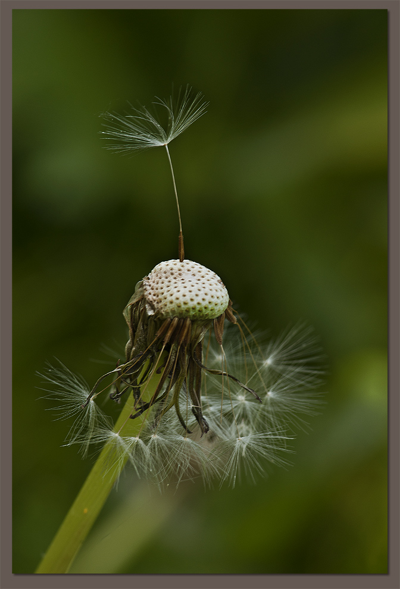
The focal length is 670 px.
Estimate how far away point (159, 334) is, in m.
0.099
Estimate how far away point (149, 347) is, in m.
0.101
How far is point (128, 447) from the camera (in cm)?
10.8
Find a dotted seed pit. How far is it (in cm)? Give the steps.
Location: (186, 290)
Edges: (143, 281), (228, 300)
Apparent size = √((228 - 143)² + (300 - 281)²) = 87 px
Actual size ≈ 1.3 cm
Depth = focal length · actual size / apparent size = 670 · 1.3 / 87 = 10.0 cm
